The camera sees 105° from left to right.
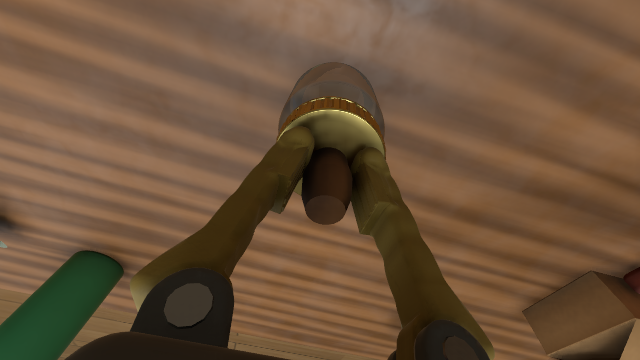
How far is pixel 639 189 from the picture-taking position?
242 mm

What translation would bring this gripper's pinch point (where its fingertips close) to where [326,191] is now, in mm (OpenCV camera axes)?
(-3, 16, -30)

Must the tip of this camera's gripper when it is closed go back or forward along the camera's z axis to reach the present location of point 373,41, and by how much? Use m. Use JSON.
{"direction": "forward", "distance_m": 0.046}

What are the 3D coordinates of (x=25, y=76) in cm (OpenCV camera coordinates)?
(-25.5, -9.0, 21.3)

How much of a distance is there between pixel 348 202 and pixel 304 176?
0.025 meters

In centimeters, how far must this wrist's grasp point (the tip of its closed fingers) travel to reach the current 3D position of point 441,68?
12.7

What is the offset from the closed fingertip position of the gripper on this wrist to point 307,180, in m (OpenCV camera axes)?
(-0.011, 0.011, -0.022)

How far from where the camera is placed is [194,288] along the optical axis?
54mm

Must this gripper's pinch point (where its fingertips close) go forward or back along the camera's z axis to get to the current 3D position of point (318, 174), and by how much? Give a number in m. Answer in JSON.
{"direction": "back", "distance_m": 0.023}

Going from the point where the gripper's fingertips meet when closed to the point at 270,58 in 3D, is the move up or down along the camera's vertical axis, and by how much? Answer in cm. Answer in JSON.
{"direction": "up", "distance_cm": 8.4}

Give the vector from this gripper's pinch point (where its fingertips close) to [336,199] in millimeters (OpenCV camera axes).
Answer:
(1, 19, -30)

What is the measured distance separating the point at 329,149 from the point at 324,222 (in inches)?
1.58

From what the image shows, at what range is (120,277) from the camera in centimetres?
38.0

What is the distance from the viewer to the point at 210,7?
17.5 cm

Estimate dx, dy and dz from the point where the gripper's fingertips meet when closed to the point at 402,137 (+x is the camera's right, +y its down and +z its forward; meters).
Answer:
(0.070, -0.028, 0.089)

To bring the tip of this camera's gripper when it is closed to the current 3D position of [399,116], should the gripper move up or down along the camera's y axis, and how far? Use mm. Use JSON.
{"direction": "up", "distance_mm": 44}

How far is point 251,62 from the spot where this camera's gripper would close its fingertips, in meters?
0.118

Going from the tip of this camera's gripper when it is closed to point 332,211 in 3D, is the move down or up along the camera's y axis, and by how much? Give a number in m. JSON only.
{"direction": "down", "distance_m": 0.025}

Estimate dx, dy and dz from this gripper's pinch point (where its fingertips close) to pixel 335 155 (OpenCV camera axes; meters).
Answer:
(0.002, -0.002, -0.010)

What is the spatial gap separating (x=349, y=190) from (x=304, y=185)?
0.021 metres
